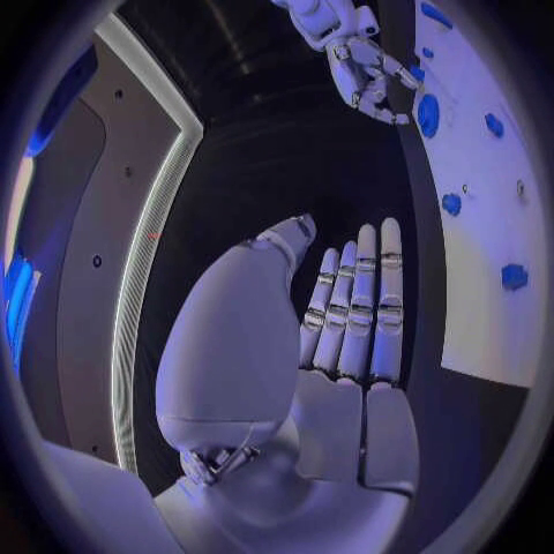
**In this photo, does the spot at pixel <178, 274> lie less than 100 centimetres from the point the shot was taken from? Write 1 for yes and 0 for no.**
1

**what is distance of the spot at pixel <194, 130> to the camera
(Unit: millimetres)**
The depth is 1134 millimetres.

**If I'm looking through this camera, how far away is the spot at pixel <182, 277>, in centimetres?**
That's 71.6 centimetres.

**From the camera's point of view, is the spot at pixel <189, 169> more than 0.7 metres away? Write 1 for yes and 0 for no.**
1

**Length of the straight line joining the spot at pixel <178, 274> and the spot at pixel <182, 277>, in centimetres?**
About 5.7 centimetres.

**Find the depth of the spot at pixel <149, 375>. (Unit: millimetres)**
Maybe 662 millimetres.

